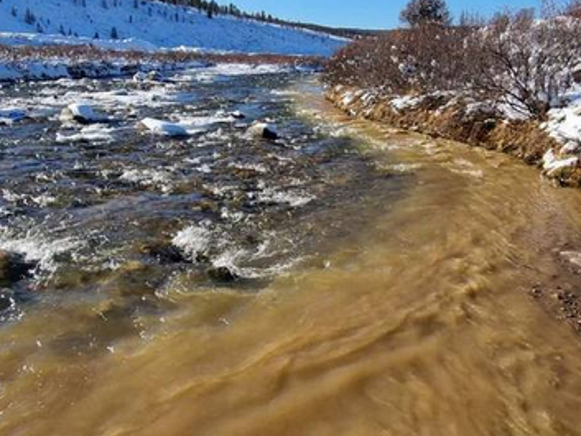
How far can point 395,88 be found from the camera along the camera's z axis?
20515mm

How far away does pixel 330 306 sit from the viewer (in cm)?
533

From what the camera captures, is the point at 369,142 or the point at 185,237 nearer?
the point at 185,237

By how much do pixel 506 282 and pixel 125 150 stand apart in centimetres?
931

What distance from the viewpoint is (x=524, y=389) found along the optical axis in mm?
4136

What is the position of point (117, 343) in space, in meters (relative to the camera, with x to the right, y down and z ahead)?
(-1.50, 1.09, 4.55)

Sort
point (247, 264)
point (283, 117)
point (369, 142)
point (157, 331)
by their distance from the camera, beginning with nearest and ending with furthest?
point (157, 331)
point (247, 264)
point (369, 142)
point (283, 117)

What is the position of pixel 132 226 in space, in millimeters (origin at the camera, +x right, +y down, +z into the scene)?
(-2212, 120, 7404)

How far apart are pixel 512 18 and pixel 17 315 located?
18.7 m

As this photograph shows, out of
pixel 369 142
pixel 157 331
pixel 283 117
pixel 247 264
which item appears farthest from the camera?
pixel 283 117

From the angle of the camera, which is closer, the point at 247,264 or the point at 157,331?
the point at 157,331

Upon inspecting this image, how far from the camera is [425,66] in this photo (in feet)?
62.5

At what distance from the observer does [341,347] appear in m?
4.62

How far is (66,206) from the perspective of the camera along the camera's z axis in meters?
8.21

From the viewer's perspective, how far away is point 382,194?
9493 mm

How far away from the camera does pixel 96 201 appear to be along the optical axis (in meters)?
8.53

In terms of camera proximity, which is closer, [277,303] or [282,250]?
[277,303]

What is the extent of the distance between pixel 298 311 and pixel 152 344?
145 centimetres

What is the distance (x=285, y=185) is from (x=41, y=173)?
15.4 ft

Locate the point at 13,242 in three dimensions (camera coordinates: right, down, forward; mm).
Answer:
(-3510, 316, 6662)

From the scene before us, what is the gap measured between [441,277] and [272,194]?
3852 mm

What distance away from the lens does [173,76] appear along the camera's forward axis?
37.3 meters

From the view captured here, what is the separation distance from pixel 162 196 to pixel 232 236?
2.29m
